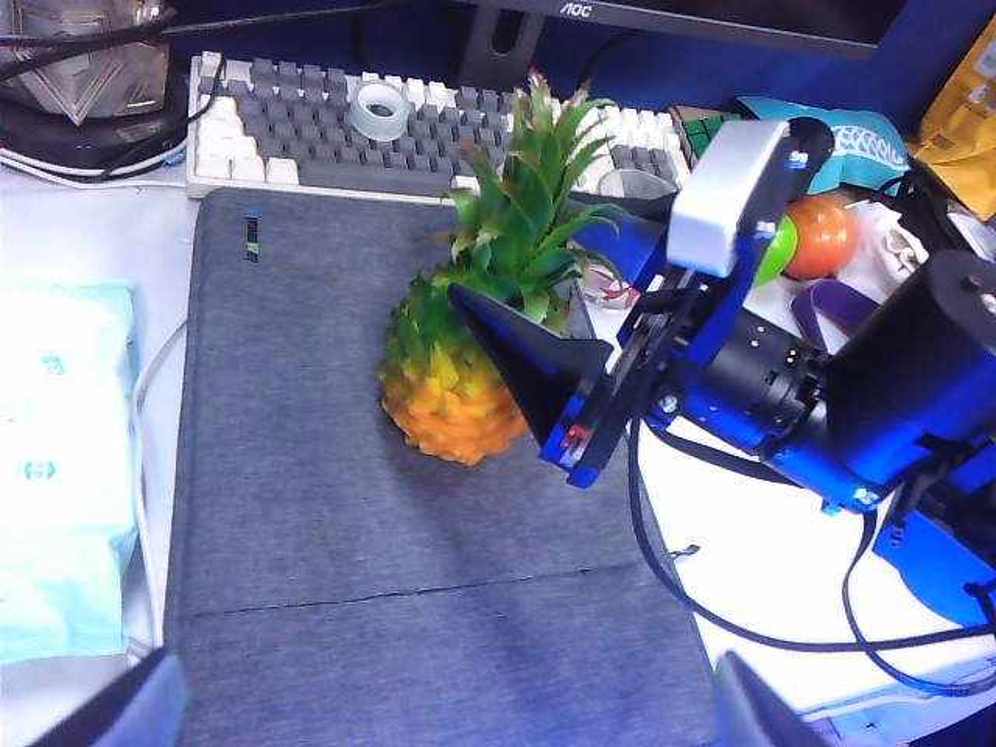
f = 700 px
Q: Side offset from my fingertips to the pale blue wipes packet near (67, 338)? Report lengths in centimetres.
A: For the pale blue wipes packet near (67, 338): 23.2 centimetres left.
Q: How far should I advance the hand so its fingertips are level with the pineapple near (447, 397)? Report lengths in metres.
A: Estimated 0.258 metres.
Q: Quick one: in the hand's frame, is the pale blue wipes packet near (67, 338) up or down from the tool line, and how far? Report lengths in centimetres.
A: The up/down offset of the pale blue wipes packet near (67, 338) from the tool axis, in the gripper's own frame, is 8.8 centimetres down.
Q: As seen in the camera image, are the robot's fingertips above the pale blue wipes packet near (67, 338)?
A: No.
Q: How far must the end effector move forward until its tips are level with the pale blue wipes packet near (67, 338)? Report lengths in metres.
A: Around 0.276 metres forward.
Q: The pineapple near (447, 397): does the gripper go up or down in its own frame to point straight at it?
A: For pointing at the pineapple near (447, 397), the required vertical shift in the gripper frame is down.
